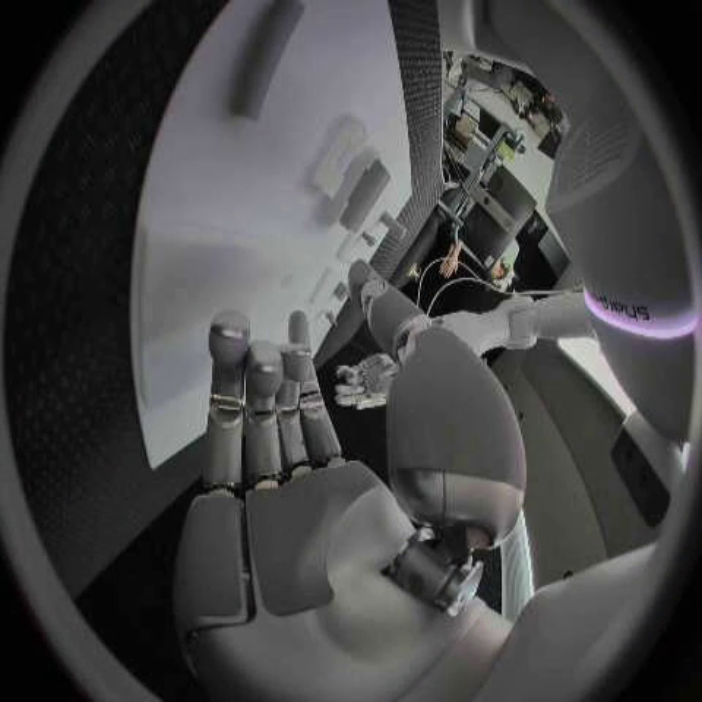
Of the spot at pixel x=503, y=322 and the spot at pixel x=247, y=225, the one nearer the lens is the spot at pixel x=247, y=225.
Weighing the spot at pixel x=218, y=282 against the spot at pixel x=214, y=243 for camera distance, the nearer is the spot at pixel x=214, y=243.
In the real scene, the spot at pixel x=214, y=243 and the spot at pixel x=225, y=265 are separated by 0.02 m, point to point.
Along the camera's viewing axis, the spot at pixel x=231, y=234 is 0.11 m out.
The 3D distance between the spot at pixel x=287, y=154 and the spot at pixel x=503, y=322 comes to 0.54 m.
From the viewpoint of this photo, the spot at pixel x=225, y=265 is 0.12 m away.
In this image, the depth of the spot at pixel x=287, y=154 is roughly 0.10 m.
